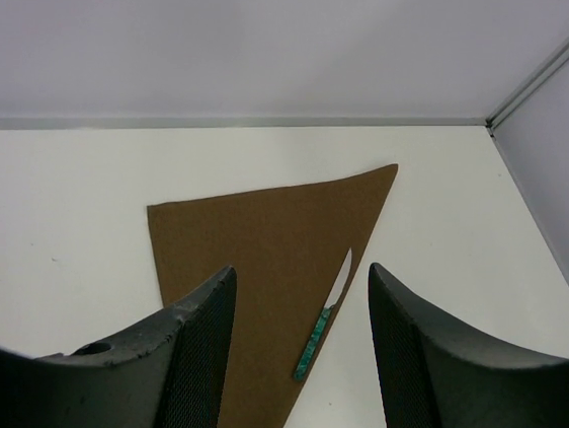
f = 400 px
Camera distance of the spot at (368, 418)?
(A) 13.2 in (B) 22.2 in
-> B
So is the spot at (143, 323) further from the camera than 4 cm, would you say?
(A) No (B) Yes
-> B
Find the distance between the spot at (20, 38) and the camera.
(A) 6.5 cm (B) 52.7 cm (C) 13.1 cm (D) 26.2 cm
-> B
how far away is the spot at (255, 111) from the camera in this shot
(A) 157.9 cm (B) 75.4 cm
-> B
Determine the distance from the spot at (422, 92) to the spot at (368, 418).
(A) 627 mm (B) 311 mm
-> A
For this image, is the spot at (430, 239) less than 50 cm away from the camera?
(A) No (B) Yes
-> A
